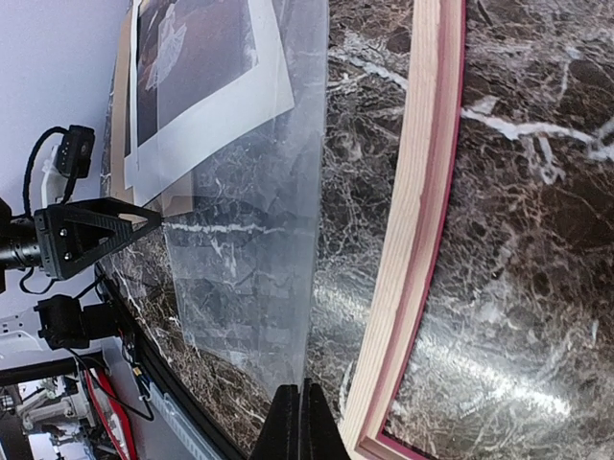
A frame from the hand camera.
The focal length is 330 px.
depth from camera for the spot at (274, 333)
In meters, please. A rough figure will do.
~0.23 m
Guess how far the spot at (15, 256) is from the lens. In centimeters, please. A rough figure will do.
~26 cm
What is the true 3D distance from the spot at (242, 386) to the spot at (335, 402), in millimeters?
~108 mm
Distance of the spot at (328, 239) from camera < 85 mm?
No
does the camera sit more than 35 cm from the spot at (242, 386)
No
